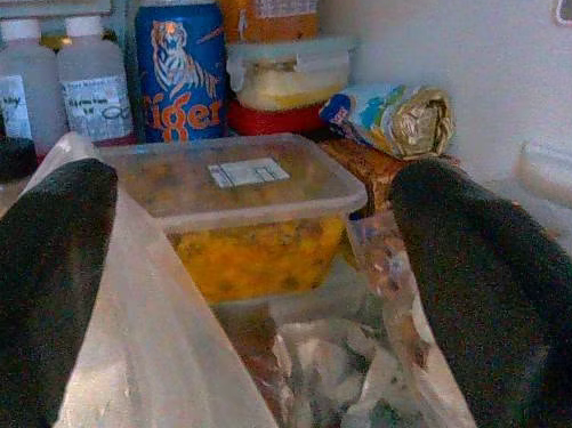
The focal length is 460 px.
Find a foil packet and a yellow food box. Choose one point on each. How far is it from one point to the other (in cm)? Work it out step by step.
Foil packet: at (403, 120), depth ≈ 27.1 cm
Yellow food box: at (250, 210), depth ≈ 23.3 cm
Gap in the image plane ≈ 10.5 cm
Depth gap = 27.1 − 23.3 = 3.8 cm
Straight-line distance = √(gap in the image plane² + depth gap²) = √(10.5² + 3.8²) = 11.2 cm
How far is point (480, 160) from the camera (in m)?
0.261
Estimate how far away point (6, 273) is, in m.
0.061
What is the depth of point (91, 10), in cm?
37.0
